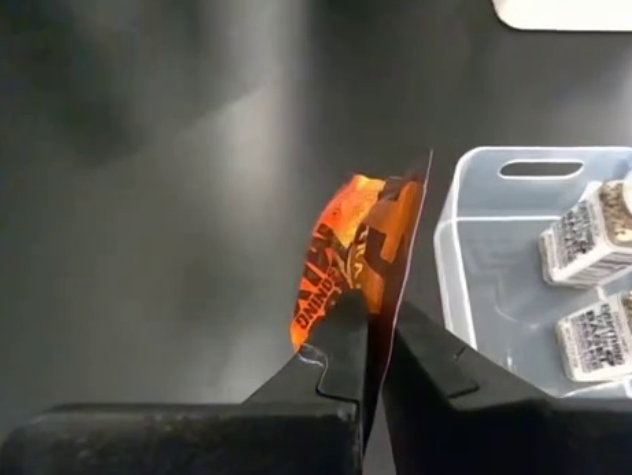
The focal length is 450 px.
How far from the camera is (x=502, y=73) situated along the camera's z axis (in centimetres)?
40.8

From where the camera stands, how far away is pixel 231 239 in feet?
1.103

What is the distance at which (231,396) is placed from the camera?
0.292 metres

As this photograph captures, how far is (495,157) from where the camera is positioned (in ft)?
0.917

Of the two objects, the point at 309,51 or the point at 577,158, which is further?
the point at 309,51

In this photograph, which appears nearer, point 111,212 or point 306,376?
point 306,376

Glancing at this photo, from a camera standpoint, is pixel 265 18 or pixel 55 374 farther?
pixel 265 18

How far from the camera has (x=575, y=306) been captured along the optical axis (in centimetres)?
31.4

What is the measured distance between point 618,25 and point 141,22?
1.530 ft

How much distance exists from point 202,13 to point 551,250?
0.381 metres

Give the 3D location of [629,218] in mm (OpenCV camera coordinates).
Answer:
(177, -10, 241)

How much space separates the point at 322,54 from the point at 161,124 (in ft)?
0.526

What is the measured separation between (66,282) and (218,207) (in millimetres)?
119

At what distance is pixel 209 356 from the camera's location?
11.88 inches

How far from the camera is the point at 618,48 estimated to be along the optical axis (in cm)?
42.6

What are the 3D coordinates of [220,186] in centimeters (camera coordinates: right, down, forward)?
(-7.5, -4.1, 35.5)

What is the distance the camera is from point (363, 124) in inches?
15.04

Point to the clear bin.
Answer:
[501,198]
